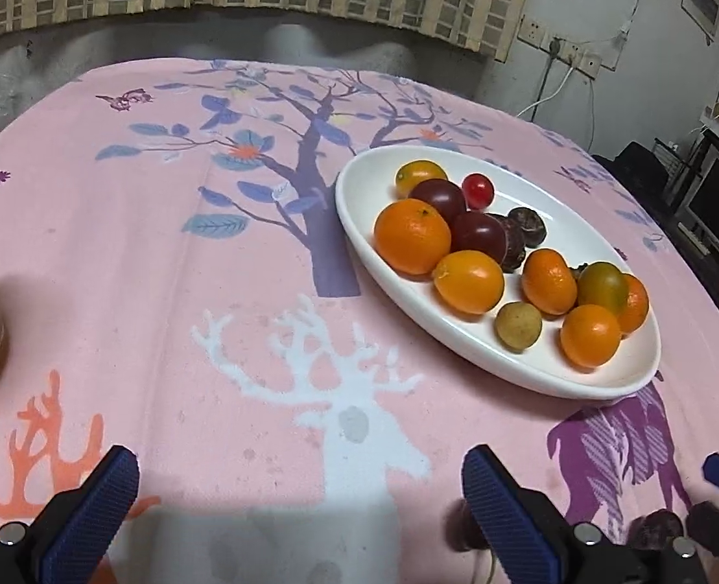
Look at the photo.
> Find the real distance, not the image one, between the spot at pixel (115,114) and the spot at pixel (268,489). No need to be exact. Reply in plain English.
They're about 39 centimetres apart.
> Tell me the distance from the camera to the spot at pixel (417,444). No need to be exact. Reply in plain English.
It's about 16 centimetres away.
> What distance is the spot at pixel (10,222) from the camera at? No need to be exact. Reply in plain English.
Close to 19 centimetres.
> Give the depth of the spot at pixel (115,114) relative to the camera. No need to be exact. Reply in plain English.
Its depth is about 33 centimetres.
